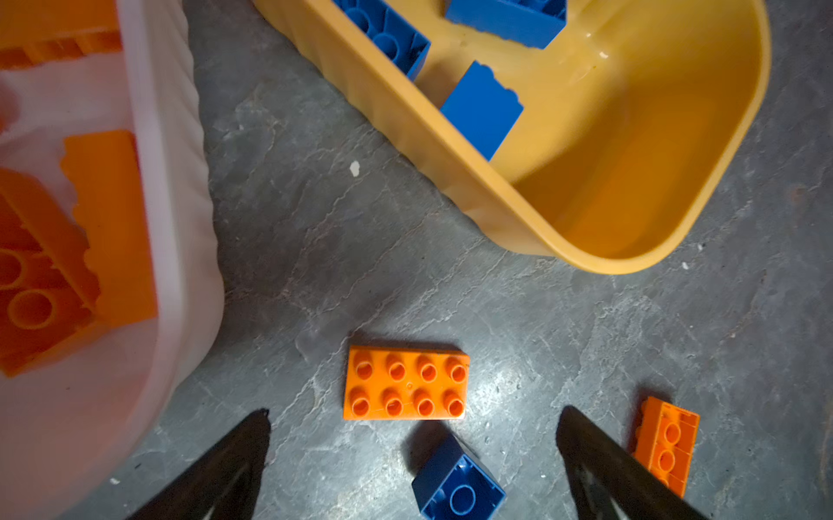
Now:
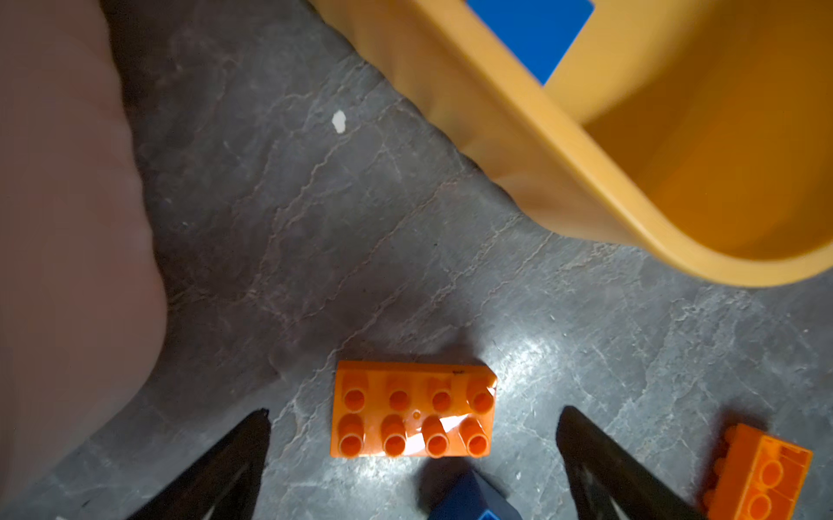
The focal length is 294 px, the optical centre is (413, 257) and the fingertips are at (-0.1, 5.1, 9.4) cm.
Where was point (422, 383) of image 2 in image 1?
[414, 360]
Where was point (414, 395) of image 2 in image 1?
[408, 369]
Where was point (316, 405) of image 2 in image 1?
[330, 382]
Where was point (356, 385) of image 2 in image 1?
[365, 360]
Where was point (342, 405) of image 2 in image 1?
[354, 376]
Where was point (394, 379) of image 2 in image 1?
[393, 356]
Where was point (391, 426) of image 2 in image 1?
[391, 394]
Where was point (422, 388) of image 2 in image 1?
[414, 364]
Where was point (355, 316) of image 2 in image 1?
[363, 311]
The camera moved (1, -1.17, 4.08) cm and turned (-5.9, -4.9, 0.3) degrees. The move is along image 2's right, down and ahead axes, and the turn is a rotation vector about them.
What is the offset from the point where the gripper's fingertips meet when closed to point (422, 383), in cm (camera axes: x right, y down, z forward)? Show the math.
Same point in image 1: (414, 360)
Lens distortion: small
Without the rotation = (414, 360) rotated by (5.9, 4.9, -0.3) degrees = (439, 327)
Parallax in y = 327 − 383 = -56 px
Pixels from centre = 327 − 257 = 70 px
Depth = (focal length × move down − pixels from centre × move ahead) ÷ parallax = (294 × (-1.17) − 70 × 4.08) ÷ (-56) = (-343.98 − 285.6) ÷ (-56) = -629.58 ÷ (-56) = 11.2 cm
Right of the camera ≈ 0.3 cm
Down from the camera ≈ 4.5 cm
From the fingertips = (right, down, depth) − fingertips = (0.3, 4.5, 11.2) − (-0.1, 5.1, 9.4) = (0.4, -0.6, 1.8) cm
Between the fingers? no
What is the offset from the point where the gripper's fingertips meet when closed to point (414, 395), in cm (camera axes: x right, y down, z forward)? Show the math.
Same point in image 1: (408, 369)
Lens distortion: small
Without the rotation = (408, 369) rotated by (5.9, 4.9, -0.3) degrees = (433, 336)
Parallax in y = 336 − 395 = -59 px
Pixels from centre = 336 − 257 = 79 px
Depth = (focal length × move down − pixels from centre × move ahead) ÷ parallax = (294 × (-1.17) − 79 × 4.08) ÷ (-59) = (-343.98 − 322.32) ÷ (-59) = -666.3 ÷ (-59) = 11.3 cm
Right of the camera ≈ 0.0 cm
Down from the camera ≈ 5.0 cm
From the fingertips = (right, down, depth) − fingertips = (0.0, 5.0, 11.3) − (-0.1, 5.1, 9.4) = (0.1, -0.1, 1.9) cm
Between the fingers? no
